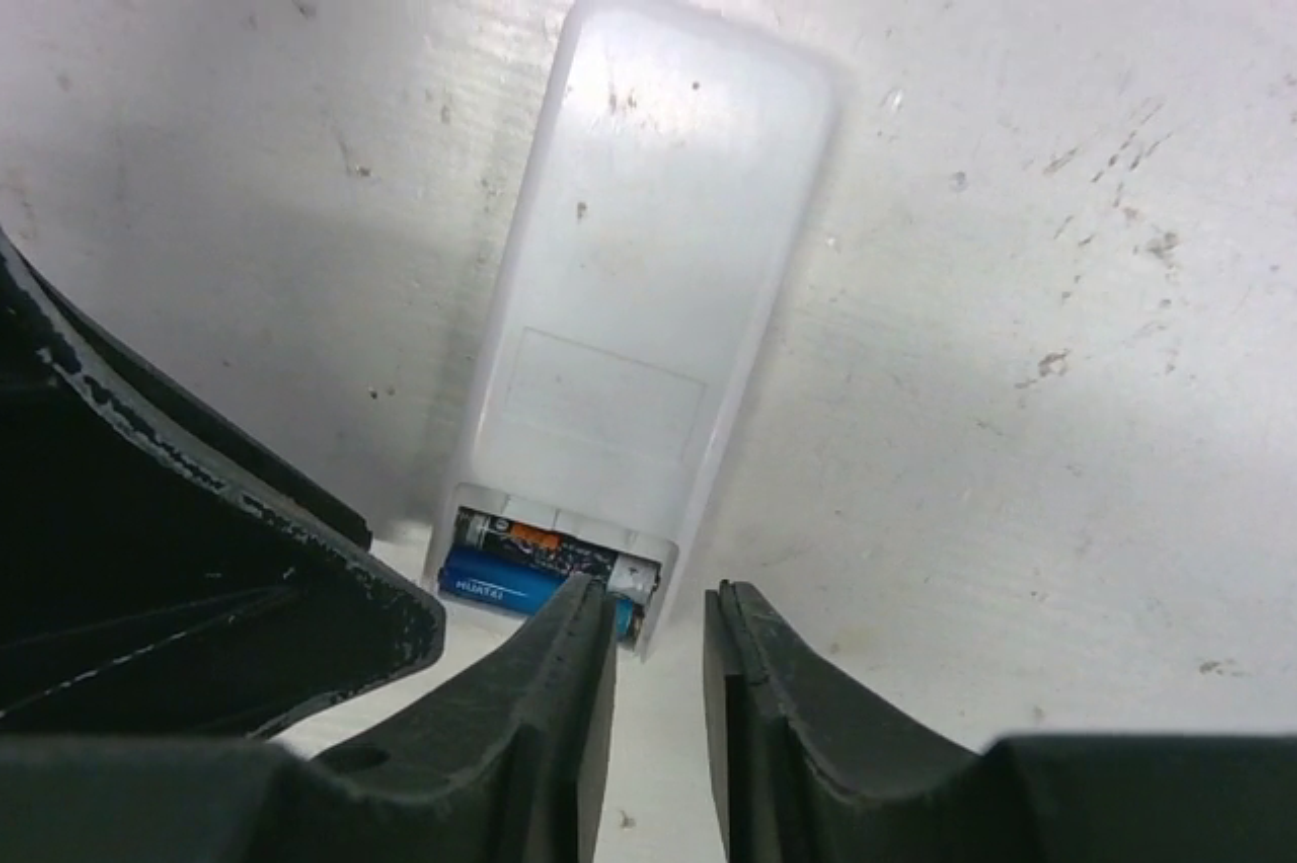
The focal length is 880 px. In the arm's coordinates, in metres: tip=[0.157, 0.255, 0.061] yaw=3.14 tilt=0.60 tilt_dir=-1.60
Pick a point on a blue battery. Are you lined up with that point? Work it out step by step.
Blue battery: pixel (481, 578)
Spot straight below the gripper: (656, 525)
Error right in the picture ≈ -0.038 m
Error up in the picture ≈ -0.013 m
Picture right, in the arm's axes = (cos(yaw), sin(yaw)) = (cos(3.14), sin(3.14)) = (-1.000, 0.002)
Picture up, in the arm's axes = (-sin(yaw), cos(yaw)) = (-0.002, -1.000)
Move = error right * picture right + error up * picture up = -0.038 * (-1.000, 0.002) + (-0.013) * (-0.002, -1.000) = (0.038, 0.013) m
New position = tip + move = (0.157, 0.255) + (0.038, 0.013) = (0.195, 0.268) m
Distance to move = sqrt(0.038^2 + 0.013^2) = 0.040 m
Lined up (within 0.02 m)? 0.040 >= 0.02, so no
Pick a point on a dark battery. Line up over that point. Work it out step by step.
Dark battery: pixel (527, 545)
Spot straight below the gripper: (656, 525)
Error right in the picture ≈ -0.027 m
Error up in the picture ≈ -0.005 m
Picture right, in the arm's axes = (cos(yaw), sin(yaw)) = (cos(3.14), sin(3.14)) = (-1.000, 0.002)
Picture up, in the arm's axes = (-sin(yaw), cos(yaw)) = (-0.002, -1.000)
Move = error right * picture right + error up * picture up = -0.027 * (-1.000, 0.002) + (-0.005) * (-0.002, -1.000) = (0.027, 0.005) m
New position = tip + move = (0.157, 0.255) + (0.027, 0.005) = (0.184, 0.260) m
Distance to move = sqrt(0.027^2 + 0.005^2) = 0.027 m
Lined up before the move (within 0.02 m)? 0.027 >= 0.02, so no
